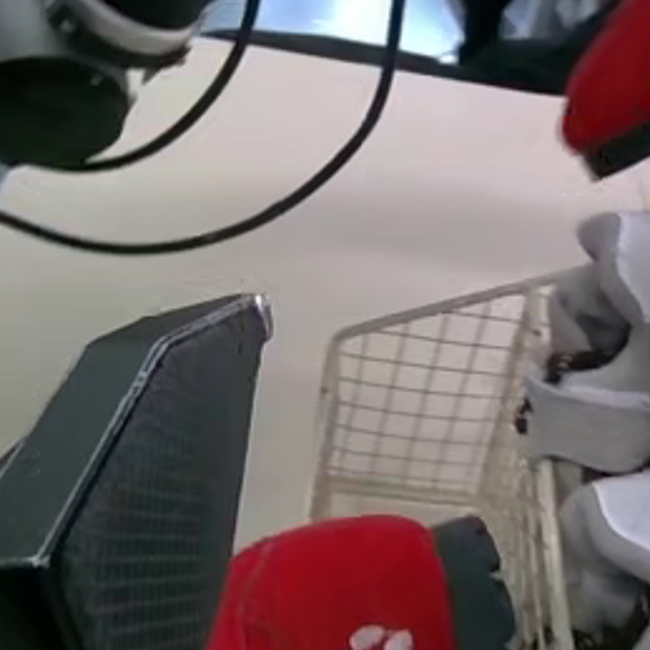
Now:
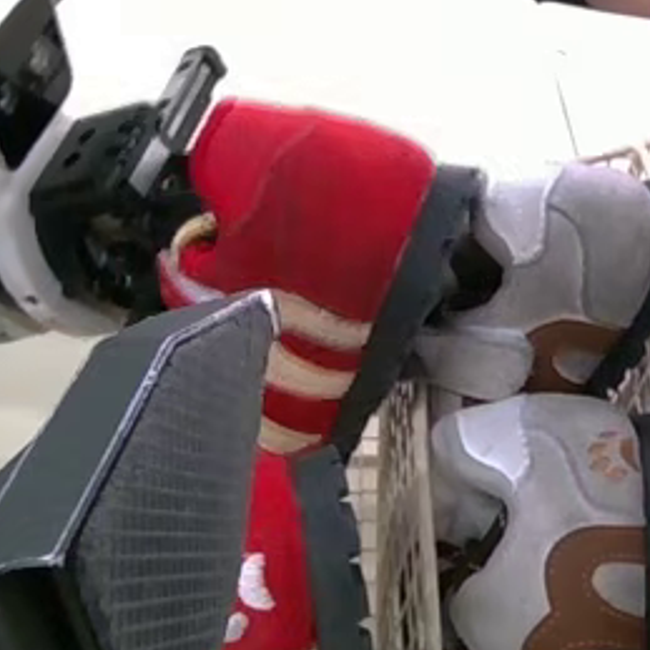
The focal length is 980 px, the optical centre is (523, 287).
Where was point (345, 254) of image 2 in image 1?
moved
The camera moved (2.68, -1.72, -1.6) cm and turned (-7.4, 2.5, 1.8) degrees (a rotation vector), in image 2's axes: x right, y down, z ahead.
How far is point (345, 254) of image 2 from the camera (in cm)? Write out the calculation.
In image 1: it moved, so can't triangulate
Depth: about 24.4 cm
